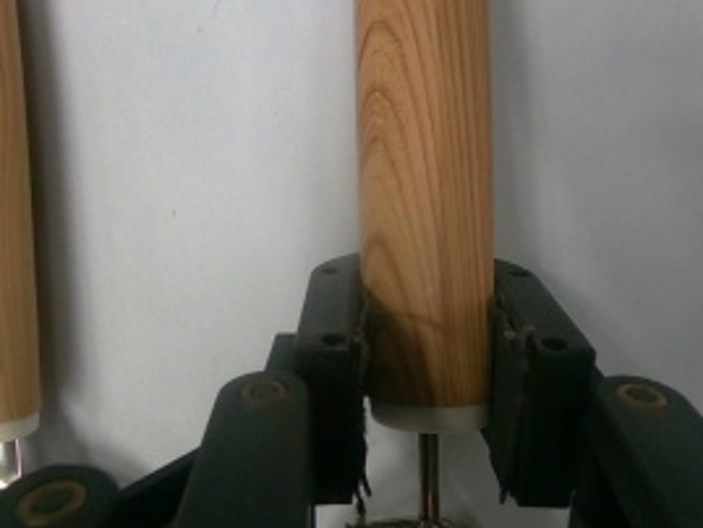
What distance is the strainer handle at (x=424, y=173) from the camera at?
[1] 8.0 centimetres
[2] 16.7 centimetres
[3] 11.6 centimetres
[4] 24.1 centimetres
[1]
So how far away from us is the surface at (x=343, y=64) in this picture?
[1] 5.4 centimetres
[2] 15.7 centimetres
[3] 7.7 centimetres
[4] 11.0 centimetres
[4]
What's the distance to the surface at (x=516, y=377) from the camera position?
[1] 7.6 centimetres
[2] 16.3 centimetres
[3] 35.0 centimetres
[1]
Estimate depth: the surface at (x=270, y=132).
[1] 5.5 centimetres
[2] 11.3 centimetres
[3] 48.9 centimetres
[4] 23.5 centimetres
[2]
